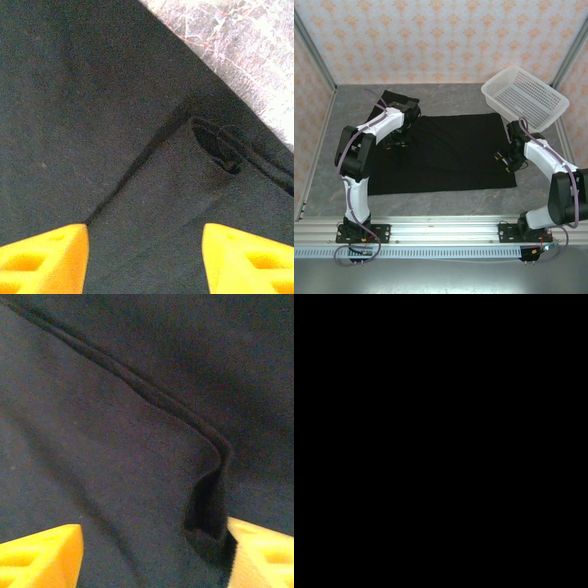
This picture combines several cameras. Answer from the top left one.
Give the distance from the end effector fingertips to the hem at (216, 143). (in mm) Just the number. 56
